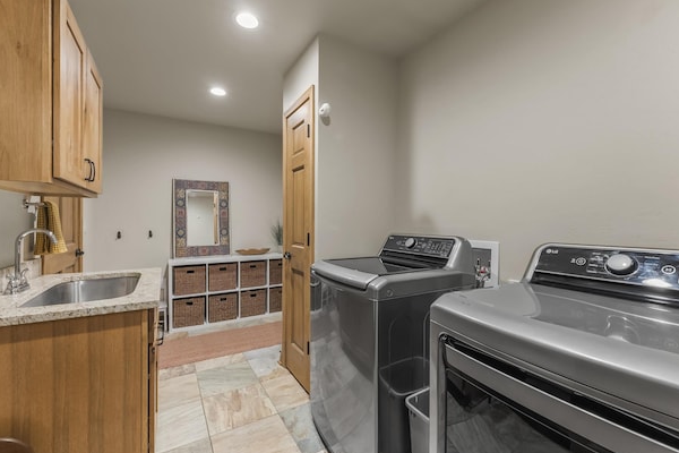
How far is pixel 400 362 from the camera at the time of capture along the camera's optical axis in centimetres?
126

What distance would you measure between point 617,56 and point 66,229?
139 inches

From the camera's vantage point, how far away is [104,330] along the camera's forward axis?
1.08 metres

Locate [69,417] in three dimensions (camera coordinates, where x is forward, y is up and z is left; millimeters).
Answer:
(1037, -690, 978)

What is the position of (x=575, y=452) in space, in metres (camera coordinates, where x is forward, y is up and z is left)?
(0.59, -0.45, -0.47)

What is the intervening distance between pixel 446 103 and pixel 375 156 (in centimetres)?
57

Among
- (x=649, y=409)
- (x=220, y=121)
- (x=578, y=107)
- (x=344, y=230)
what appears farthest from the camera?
(x=220, y=121)

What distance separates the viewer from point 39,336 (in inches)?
38.9

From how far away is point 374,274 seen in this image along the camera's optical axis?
4.33 feet

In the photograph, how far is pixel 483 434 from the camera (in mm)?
764

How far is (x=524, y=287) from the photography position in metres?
1.07

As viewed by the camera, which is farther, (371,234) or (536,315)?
(371,234)

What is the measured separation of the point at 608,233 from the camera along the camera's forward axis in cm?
120

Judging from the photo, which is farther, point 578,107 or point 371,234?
point 371,234

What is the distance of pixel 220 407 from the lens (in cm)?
191

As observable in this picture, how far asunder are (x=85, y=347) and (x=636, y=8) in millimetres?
2432

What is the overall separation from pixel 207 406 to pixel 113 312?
1.19m

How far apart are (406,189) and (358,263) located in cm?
80

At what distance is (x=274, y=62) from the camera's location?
2.31 metres

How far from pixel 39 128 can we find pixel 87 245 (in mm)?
2486

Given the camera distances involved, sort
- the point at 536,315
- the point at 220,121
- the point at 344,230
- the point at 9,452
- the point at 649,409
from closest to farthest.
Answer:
the point at 649,409 < the point at 536,315 < the point at 9,452 < the point at 344,230 < the point at 220,121

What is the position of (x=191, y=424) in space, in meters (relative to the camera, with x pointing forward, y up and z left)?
(1.75, -1.19, 0.89)

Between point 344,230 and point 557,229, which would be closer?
point 557,229
